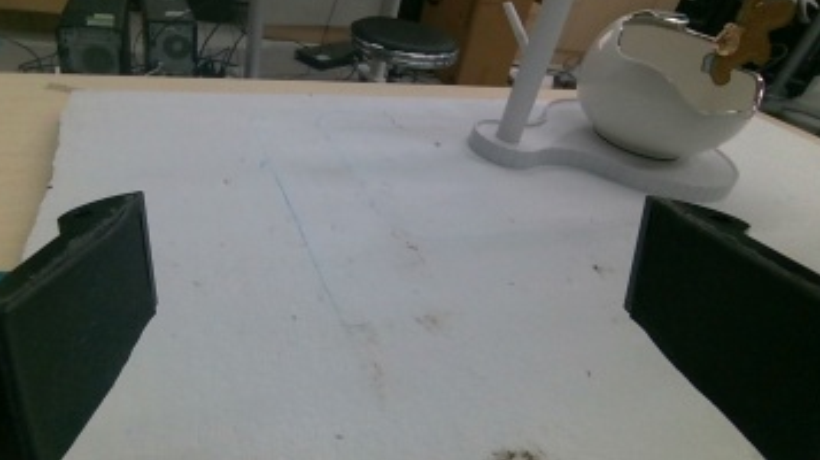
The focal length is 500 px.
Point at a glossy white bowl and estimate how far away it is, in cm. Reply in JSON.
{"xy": [660, 111], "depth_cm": 38.3}
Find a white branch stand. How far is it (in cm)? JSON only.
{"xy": [697, 178], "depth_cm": 41.5}
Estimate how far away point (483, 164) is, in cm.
39.9
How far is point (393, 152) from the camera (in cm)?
39.1
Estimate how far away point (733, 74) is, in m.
0.42
